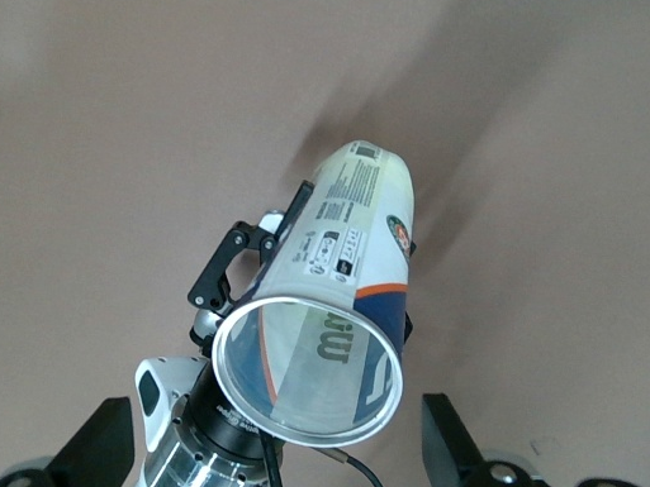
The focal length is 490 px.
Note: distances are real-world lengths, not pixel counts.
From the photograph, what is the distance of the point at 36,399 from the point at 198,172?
388 mm

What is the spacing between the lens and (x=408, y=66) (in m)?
0.351

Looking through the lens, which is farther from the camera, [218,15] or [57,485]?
[218,15]

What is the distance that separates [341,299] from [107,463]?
3.38 inches

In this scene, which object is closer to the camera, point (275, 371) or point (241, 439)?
point (275, 371)

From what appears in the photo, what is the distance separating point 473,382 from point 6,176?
48.0 cm

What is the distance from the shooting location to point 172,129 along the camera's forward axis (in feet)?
1.324

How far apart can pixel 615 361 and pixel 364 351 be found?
11.74 inches

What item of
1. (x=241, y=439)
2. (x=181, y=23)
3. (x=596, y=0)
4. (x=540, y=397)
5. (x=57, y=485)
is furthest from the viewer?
(x=540, y=397)

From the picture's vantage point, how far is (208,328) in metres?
0.330

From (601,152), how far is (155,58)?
34.4 centimetres

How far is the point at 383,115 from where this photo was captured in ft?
1.210

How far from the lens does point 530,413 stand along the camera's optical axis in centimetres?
45.9

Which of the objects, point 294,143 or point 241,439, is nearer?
point 241,439

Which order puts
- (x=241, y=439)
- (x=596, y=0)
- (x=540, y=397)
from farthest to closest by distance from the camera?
(x=540, y=397)
(x=596, y=0)
(x=241, y=439)

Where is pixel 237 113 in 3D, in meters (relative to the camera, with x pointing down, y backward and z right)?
(-0.105, -0.387, -0.070)

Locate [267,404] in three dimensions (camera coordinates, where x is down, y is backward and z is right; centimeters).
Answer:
(6.6, -20.4, -2.4)

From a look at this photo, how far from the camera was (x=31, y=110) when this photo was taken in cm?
42.1

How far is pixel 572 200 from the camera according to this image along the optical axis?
1.220 feet

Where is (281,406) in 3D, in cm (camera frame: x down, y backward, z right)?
(6.8, -20.7, -1.8)

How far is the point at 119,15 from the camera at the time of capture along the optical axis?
1.215ft

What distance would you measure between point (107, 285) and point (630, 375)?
1.600 ft

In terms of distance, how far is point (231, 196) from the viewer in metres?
0.420
